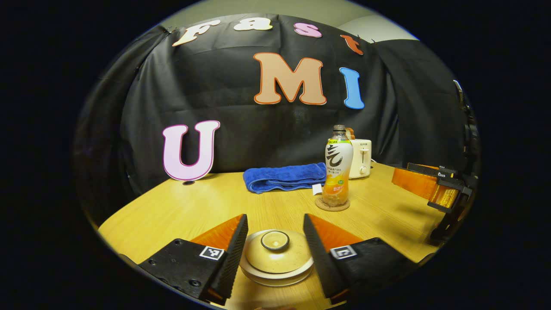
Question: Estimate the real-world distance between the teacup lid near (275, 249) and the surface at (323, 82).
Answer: 29.7 inches

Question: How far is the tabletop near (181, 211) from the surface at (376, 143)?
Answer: 40.0 inches

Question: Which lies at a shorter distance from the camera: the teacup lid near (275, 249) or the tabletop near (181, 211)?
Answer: The teacup lid

